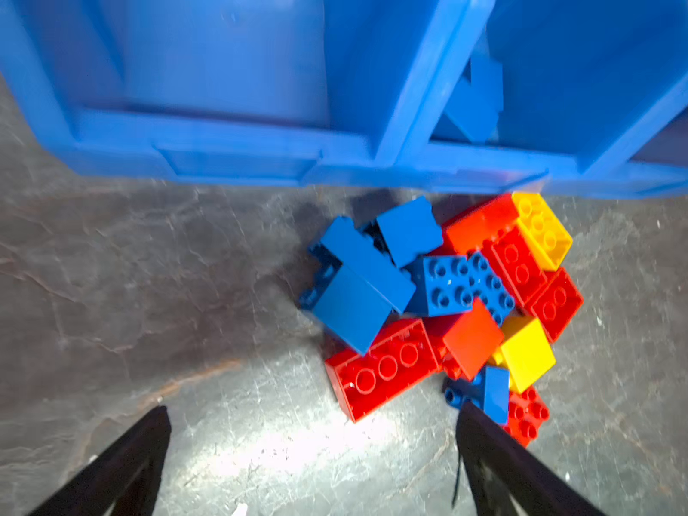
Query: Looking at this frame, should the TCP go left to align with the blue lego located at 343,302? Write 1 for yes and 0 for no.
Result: 0
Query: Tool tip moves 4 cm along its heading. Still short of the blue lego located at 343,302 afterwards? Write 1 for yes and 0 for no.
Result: 1
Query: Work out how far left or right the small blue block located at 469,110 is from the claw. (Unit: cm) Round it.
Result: Right 11 cm.
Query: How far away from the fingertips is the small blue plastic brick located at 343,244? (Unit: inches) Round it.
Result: 4 in.
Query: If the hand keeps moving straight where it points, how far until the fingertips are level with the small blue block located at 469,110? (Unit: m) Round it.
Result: 0.16 m.
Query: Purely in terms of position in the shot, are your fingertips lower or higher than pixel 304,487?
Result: Higher.
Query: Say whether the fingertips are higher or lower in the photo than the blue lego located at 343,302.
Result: Lower.
